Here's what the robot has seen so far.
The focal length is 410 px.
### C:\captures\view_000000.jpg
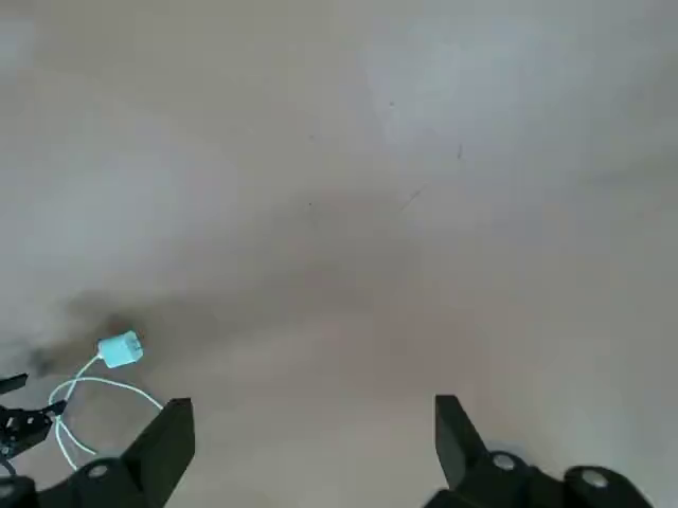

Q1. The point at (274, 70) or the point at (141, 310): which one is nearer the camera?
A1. the point at (274, 70)

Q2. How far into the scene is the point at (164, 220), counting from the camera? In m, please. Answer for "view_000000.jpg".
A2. 0.545 meters

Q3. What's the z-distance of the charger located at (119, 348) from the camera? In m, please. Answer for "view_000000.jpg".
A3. 0.572 meters

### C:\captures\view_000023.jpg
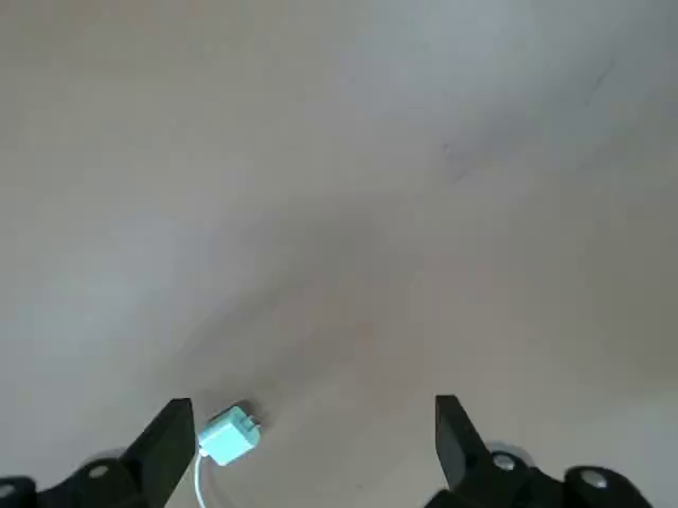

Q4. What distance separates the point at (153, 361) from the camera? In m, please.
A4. 0.409 meters

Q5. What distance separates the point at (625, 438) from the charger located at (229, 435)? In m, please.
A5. 0.399 meters

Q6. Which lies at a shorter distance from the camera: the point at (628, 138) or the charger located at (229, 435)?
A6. the point at (628, 138)

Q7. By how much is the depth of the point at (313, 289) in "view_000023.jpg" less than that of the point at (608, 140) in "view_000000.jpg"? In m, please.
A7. 0.089 meters

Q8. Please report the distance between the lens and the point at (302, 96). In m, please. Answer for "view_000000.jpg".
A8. 0.488 meters

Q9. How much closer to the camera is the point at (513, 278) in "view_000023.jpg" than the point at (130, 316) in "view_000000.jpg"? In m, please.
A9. 0.214 meters

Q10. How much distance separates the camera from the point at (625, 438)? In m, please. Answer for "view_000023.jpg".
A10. 0.415 meters

